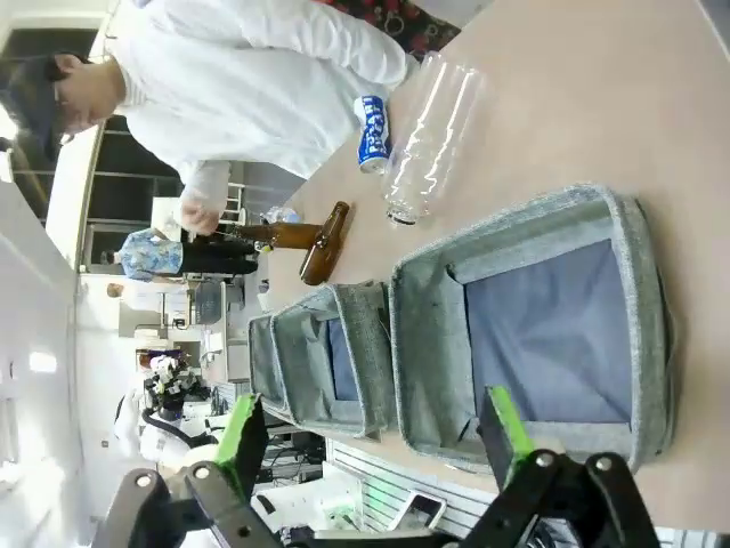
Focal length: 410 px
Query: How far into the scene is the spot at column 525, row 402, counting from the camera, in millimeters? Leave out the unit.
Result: 389
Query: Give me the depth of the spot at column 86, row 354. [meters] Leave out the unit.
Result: 4.813
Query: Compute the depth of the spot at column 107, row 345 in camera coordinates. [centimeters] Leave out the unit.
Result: 499.3
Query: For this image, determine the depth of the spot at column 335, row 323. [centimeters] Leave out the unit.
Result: 78.8
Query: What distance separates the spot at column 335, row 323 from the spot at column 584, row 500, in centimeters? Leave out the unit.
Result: 70.2
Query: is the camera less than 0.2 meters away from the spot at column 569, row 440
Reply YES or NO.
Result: NO
